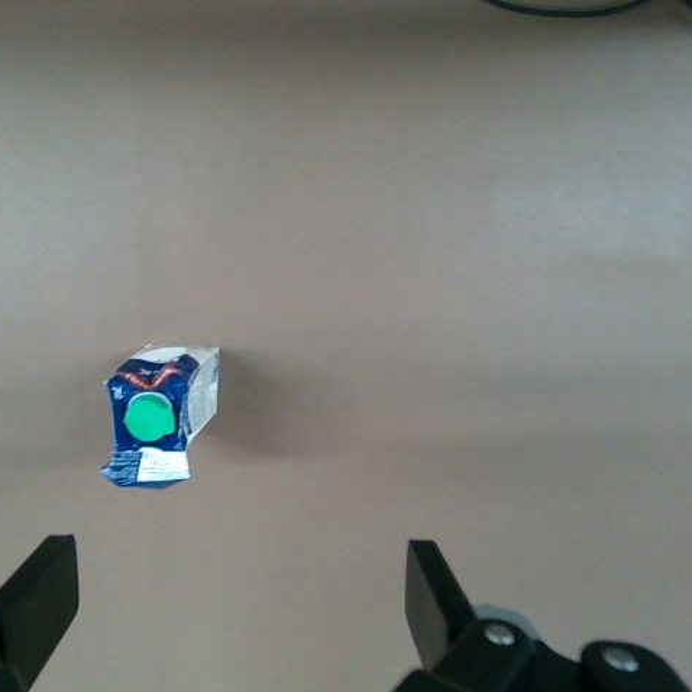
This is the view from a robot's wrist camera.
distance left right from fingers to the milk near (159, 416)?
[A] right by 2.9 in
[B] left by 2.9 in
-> [B] left by 2.9 in
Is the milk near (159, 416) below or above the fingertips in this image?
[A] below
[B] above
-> [B] above
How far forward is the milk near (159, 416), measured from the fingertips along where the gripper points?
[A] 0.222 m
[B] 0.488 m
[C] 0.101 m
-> [A] 0.222 m
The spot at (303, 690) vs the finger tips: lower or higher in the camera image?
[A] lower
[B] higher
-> [A] lower
